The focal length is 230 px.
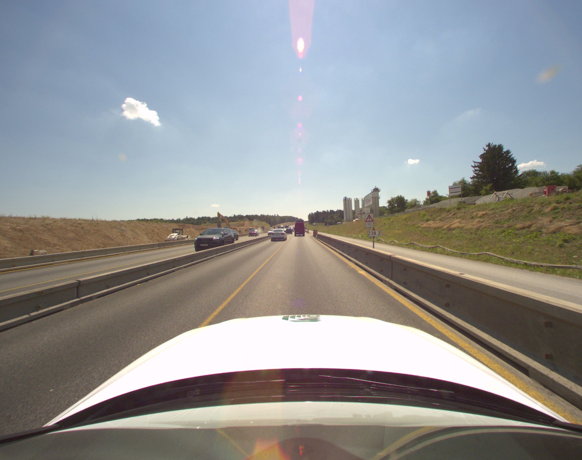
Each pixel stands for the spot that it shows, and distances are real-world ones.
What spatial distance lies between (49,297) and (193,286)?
105 inches

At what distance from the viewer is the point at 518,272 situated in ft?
24.0

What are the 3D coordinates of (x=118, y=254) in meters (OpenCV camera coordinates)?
(-11.10, 1.57, 15.41)

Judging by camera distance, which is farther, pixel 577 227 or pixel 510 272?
pixel 577 227

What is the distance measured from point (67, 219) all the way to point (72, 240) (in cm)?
910

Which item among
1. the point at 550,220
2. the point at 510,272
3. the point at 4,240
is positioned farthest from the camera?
the point at 4,240

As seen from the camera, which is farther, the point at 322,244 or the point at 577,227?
the point at 322,244

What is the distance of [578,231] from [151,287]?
731 inches

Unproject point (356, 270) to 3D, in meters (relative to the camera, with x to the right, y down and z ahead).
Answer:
(2.36, 1.42, 8.26)

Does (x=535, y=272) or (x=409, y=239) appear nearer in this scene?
(x=535, y=272)

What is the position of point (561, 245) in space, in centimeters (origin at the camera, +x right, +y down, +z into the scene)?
(1291, 73, 1074)

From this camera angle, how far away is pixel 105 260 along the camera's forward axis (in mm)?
12968

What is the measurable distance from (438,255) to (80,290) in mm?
13945

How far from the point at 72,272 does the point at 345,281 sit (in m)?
10.1

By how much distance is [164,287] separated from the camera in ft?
20.9

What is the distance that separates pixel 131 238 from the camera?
52132mm

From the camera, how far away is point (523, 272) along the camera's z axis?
7.39 metres

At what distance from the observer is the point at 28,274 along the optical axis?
8.90m

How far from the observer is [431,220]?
86.3 feet

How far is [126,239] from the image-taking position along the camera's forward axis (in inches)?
1984

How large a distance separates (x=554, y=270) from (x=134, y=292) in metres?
13.1

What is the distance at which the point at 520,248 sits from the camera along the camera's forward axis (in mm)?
11936

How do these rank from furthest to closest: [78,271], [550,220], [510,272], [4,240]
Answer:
[4,240], [550,220], [78,271], [510,272]
